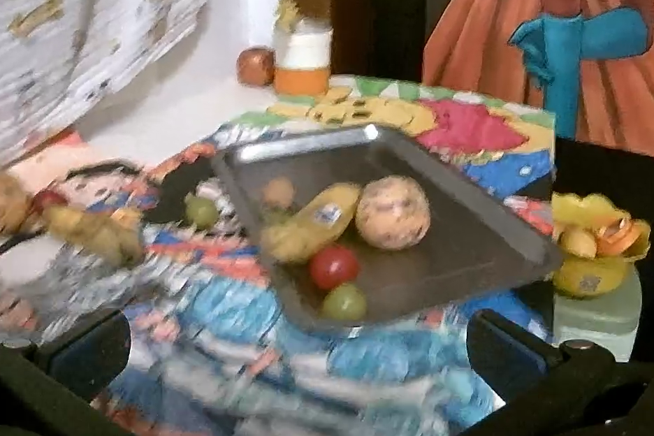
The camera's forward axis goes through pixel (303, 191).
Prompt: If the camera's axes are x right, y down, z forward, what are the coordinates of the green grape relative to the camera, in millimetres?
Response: (26, 65, 293)

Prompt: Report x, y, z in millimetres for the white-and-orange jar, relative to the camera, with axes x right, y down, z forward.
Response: (9, -173, 707)

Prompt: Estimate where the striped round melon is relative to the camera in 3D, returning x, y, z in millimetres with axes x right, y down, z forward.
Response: (64, 22, 353)

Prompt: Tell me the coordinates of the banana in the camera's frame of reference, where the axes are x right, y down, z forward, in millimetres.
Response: (14, 22, 351)

